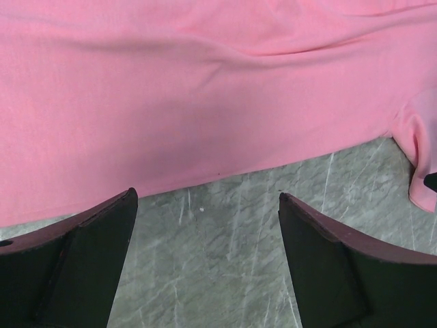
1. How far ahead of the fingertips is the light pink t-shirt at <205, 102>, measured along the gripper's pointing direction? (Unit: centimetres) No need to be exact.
10 centimeters
